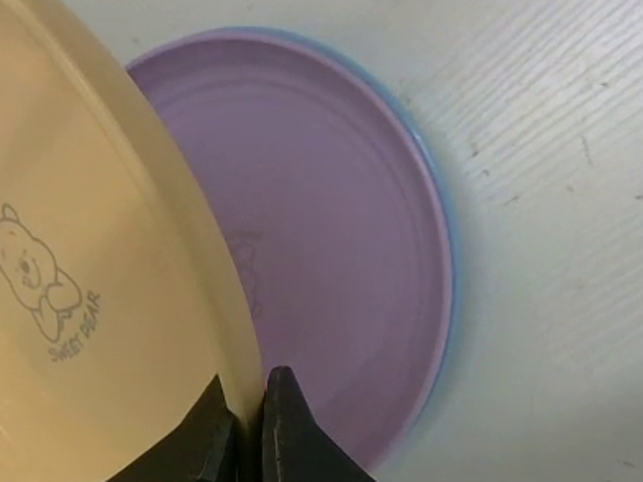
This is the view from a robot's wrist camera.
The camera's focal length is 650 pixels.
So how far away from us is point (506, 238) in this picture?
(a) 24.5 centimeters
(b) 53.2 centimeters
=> a
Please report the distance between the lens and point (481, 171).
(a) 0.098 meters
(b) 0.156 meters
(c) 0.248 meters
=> c
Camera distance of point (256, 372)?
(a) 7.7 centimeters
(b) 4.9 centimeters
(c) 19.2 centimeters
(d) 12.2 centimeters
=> d
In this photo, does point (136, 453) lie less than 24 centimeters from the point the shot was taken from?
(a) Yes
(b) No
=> a
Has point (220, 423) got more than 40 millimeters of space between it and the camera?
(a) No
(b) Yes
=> b
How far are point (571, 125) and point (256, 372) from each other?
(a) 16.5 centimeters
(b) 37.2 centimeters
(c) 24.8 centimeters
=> a
